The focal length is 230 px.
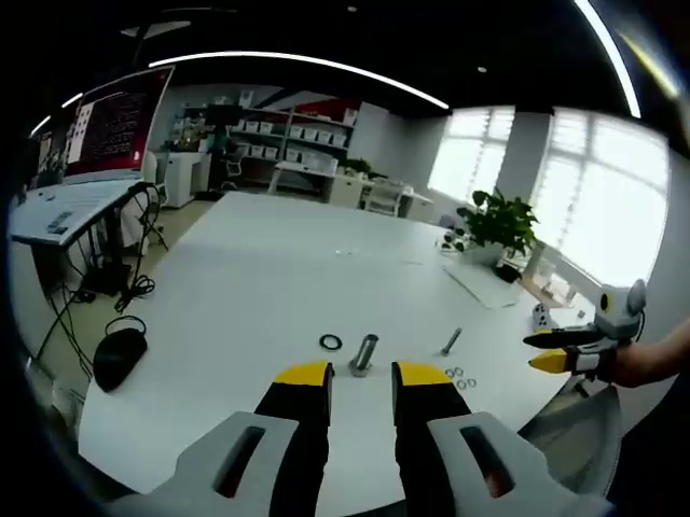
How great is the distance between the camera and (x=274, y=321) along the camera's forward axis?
35.1 cm

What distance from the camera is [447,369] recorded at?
1.110ft

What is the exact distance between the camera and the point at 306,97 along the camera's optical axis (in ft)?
13.163

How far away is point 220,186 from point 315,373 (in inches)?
175.36

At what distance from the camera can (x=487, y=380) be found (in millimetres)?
324

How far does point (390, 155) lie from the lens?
484.8 centimetres

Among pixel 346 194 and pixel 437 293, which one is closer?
pixel 437 293

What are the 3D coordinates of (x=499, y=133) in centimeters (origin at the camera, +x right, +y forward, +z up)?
(205.9, 246.3, 188.3)

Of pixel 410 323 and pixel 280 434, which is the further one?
pixel 410 323

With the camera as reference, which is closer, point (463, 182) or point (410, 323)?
point (410, 323)

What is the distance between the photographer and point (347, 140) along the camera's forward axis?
4.498m

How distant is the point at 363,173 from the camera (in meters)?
3.236

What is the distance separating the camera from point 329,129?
4391 millimetres

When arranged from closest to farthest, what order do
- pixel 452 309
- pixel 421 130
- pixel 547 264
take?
pixel 452 309
pixel 547 264
pixel 421 130

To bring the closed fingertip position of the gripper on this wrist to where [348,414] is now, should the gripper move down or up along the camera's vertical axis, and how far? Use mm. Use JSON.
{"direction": "down", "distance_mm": 137}

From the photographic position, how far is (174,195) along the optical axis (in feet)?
7.532

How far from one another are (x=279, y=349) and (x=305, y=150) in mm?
4916

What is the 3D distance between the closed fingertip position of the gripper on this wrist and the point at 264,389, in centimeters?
19.3

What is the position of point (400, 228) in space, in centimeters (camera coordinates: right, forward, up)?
(20.5, 109.5, 16.2)

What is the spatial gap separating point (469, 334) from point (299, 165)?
3.170 metres

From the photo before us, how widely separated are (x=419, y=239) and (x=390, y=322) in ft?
2.163

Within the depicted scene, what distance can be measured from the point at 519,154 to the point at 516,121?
0.553m

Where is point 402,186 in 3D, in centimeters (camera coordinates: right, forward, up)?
(62.1, 305.1, 105.8)

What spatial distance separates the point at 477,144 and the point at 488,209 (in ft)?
9.335

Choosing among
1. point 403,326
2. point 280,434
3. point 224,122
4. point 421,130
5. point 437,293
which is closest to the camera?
point 280,434

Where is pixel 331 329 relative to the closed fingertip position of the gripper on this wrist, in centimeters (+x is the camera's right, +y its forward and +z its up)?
(-4.3, 24.8, -6.3)

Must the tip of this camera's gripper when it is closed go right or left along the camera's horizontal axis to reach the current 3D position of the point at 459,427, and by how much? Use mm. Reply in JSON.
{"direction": "right", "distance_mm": 34}
